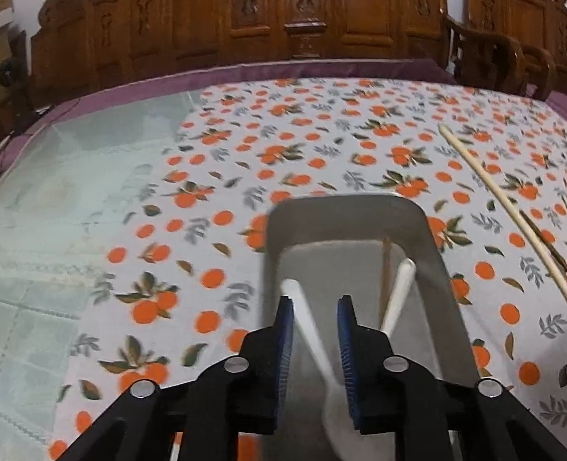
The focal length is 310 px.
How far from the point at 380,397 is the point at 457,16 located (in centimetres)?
150.8

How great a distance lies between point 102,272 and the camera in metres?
0.27

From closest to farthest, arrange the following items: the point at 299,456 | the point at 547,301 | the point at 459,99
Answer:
the point at 299,456 < the point at 547,301 < the point at 459,99

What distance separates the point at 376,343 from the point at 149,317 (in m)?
0.21

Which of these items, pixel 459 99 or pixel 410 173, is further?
pixel 459 99

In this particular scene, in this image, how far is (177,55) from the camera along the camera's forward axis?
3.680 ft

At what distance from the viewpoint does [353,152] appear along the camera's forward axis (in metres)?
0.38

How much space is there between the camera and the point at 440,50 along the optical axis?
1.00 metres

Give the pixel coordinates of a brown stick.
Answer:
[386,269]

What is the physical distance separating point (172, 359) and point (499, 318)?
0.26 m

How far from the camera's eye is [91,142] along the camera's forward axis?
20.07 inches

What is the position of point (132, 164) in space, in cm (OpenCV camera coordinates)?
(-23.0, -9.7, 41.9)

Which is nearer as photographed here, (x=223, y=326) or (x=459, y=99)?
(x=223, y=326)

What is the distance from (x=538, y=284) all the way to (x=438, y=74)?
1.00 metres

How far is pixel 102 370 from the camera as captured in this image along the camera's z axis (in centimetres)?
20.2

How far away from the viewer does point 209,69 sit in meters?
1.10

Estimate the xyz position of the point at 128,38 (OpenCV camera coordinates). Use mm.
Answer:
(-736, -860, 1081)

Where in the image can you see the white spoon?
[347,430]

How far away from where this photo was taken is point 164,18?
40.78 inches
